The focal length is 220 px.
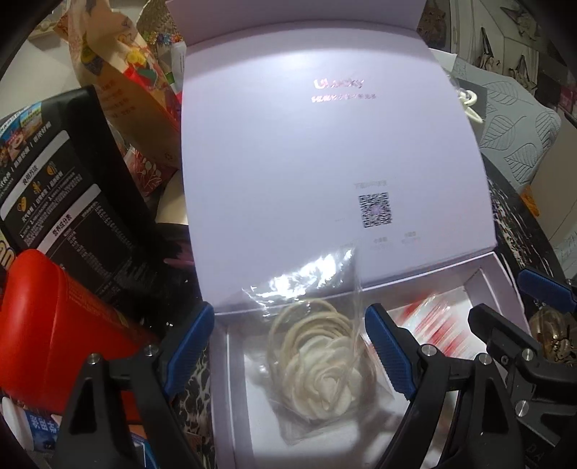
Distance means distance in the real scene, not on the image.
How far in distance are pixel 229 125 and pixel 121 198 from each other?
0.10m

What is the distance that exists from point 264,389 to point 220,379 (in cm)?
4.6

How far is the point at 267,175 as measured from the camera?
0.403 ft

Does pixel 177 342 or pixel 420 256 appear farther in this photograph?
pixel 420 256

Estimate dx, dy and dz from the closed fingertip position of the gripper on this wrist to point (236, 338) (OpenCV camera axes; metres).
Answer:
(-0.037, 0.034, 0.018)

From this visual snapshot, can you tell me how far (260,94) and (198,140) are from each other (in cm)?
5.1

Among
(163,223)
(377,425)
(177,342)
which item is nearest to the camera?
(177,342)

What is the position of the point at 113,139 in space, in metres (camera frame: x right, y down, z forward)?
(-0.122, -0.073, 0.106)

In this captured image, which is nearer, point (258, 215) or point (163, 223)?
point (258, 215)

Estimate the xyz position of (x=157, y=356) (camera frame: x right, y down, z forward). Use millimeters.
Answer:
(-49, 43, 66)

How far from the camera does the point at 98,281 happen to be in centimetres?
13.0

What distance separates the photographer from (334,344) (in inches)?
4.64

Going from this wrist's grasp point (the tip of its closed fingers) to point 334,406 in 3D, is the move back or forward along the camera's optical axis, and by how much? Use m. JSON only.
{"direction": "back", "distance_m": 0.024}

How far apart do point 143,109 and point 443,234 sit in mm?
219

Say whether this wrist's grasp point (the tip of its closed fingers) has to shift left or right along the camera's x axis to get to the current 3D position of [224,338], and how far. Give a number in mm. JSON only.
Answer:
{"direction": "left", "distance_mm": 42}

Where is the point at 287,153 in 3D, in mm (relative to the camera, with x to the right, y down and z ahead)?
(0, -53, 122)

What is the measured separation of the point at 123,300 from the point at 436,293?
27.5 centimetres

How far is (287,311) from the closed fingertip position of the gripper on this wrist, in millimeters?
7

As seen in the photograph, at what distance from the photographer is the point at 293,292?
0.12 meters

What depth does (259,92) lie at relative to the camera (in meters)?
0.12

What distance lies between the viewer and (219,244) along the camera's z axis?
0.413 ft

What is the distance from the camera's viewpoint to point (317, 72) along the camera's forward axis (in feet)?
0.39

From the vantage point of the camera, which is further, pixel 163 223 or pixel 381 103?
pixel 163 223

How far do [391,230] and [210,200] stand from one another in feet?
0.36

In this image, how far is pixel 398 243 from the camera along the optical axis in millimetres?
122

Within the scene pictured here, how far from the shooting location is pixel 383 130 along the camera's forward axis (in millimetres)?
119

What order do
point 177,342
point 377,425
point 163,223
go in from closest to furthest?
point 177,342 → point 377,425 → point 163,223
